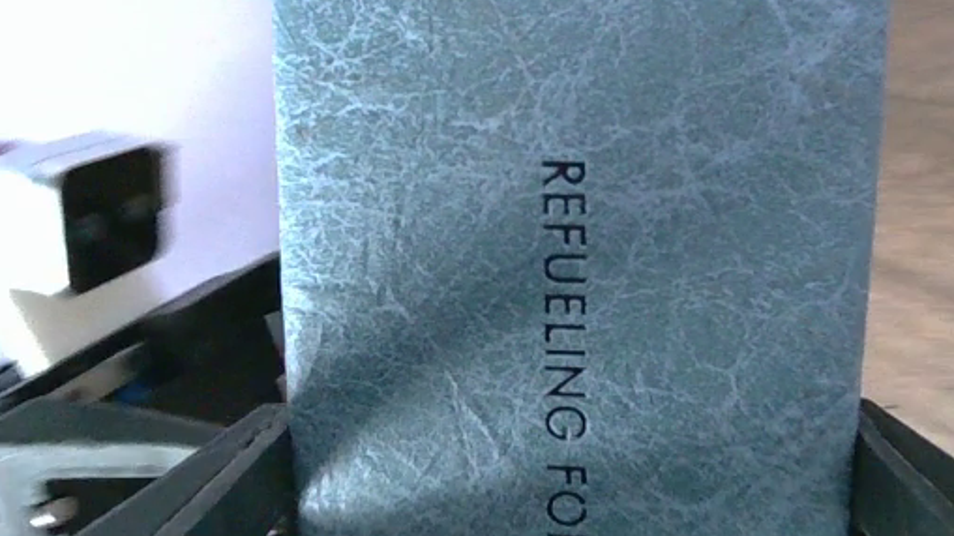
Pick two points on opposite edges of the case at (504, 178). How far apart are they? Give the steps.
Physical size ≈ 6.1 cm
Endpoints: (280, 178), (876, 178)
Size in pixels = 876 - 280 = 596 px
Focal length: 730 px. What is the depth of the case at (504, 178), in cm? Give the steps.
Depth = focal length * physical size / size in pixels = 730 * 6.1 / 596 = 7.5 cm
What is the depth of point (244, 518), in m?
0.067
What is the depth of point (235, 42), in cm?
64.1
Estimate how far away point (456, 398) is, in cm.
7.7
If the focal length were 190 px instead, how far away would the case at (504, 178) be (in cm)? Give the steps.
Depth = focal length * physical size / size in pixels = 190 * 6.1 / 596 = 1.9 cm
